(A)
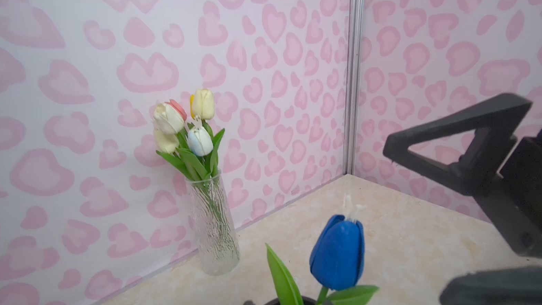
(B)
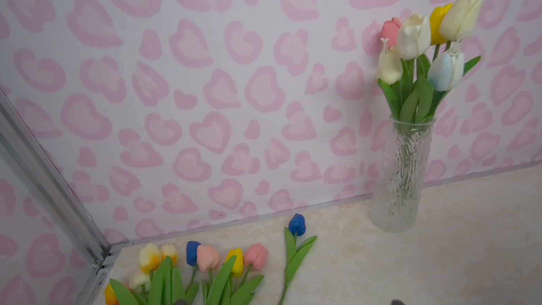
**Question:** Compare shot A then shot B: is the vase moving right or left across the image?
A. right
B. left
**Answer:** A.

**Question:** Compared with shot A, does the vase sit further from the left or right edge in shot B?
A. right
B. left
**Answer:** B.

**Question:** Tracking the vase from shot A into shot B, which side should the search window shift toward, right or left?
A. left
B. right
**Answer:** B.

